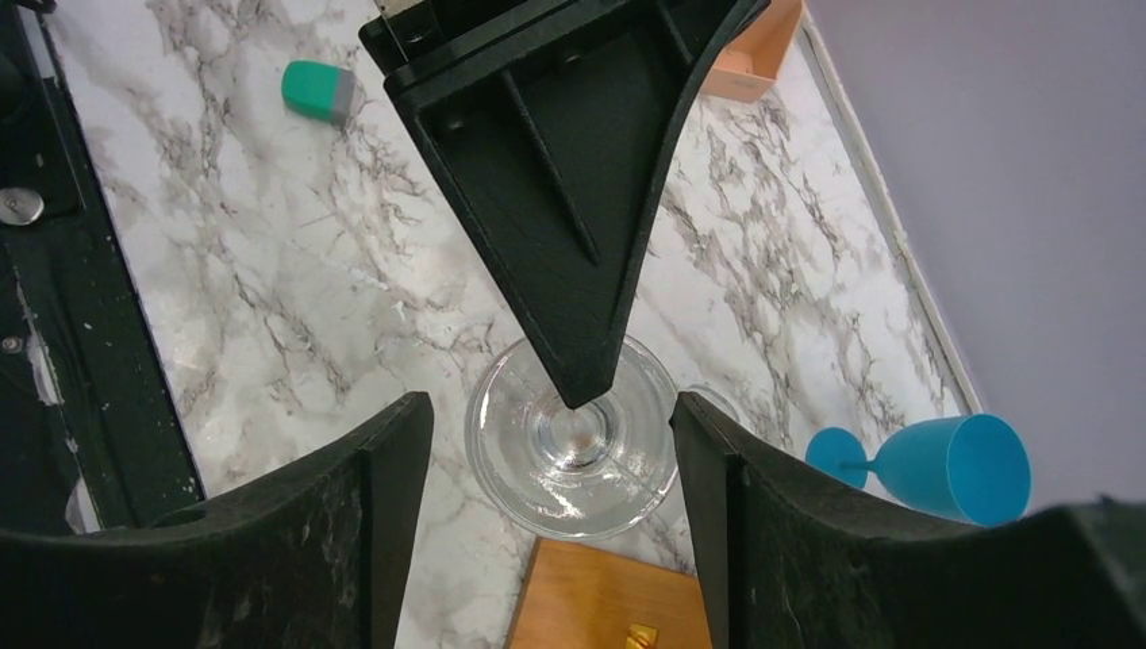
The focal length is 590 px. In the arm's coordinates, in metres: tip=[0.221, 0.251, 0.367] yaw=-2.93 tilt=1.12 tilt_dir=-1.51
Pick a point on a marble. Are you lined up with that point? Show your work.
Marble: at (323, 304)
Where the gripper would land if lowered vertically: (555, 402)
Gap right in the picture: about -0.098 m
Gap up in the picture: about 0.109 m
Picture right, in the arm's axes = (cos(yaw), sin(yaw)) = (cos(-2.93), sin(-2.93)) = (-0.978, -0.210)
Picture up, in the arm's axes = (-sin(yaw), cos(yaw)) = (0.210, -0.978)
Move = gap right * picture right + gap up * picture up = -0.098 * (-0.978, -0.210) + 0.109 * (0.210, -0.978) = (0.119, -0.086) m
Goal = tip + move = (0.221, 0.251) + (0.119, -0.086) = (0.340, 0.165) m
Distance to move = sqrt(0.119^2 + (-0.086)^2) = 0.147 m
Lined up (within 0.02 m)? 0.147 >= 0.02, so no
